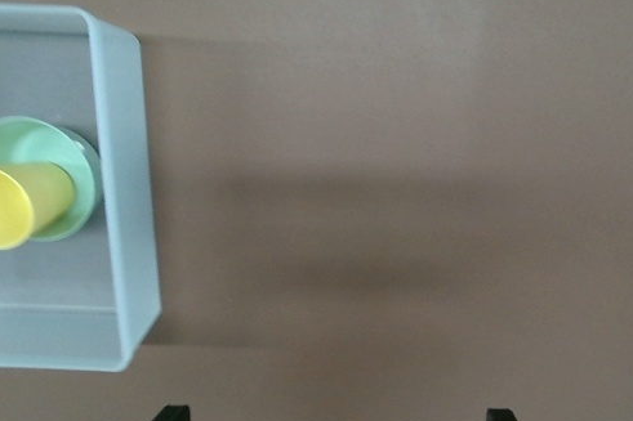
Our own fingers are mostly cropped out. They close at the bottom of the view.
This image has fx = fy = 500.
Operator: What lateral offset separates the cup seen at (5, 205) from the gripper's fingertips, in millimetres?
Robot: 302 to the left
Operator: Along the approach axis, how far is the cup seen at (5, 205) ahead of the jaws, in millimetres?
Robot: 262
Operator: Which vertical adjustment, up or down in the camera picture, aims the jaws straight at the cup seen at (5, 205)?
Robot: up
